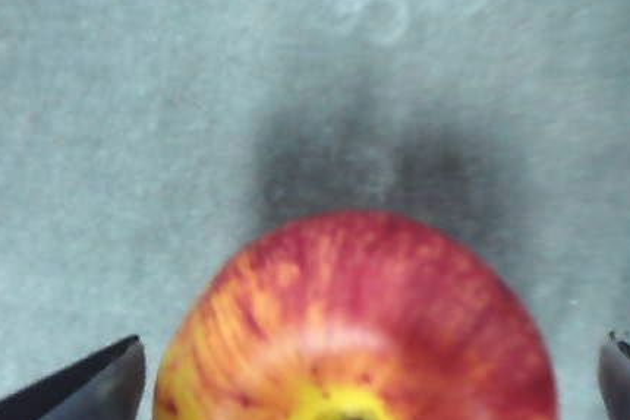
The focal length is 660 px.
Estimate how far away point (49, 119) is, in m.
0.180
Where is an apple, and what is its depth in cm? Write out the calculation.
Location: (355, 378)
Endpoints: (154, 394), (554, 394)
Span in the image = 554 − 154 = 400 px
Physical span ≈ 7.0 cm
Depth = focal length × physical span / span in the image = 660 × 7.0 / 400 = 11.6 cm
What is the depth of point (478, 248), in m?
0.171
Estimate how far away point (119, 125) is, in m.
0.179
